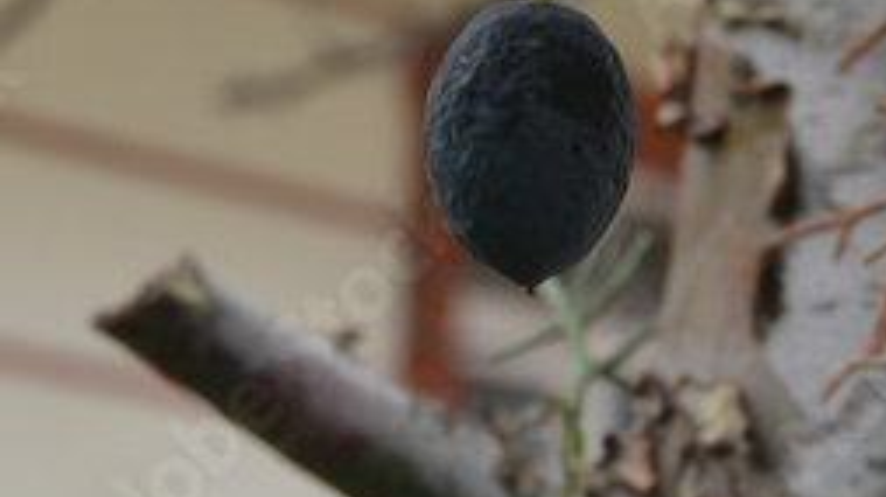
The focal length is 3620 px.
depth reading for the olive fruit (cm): 30.0
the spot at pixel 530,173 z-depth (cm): 29.7
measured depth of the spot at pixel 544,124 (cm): 30.1
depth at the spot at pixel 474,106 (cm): 30.3
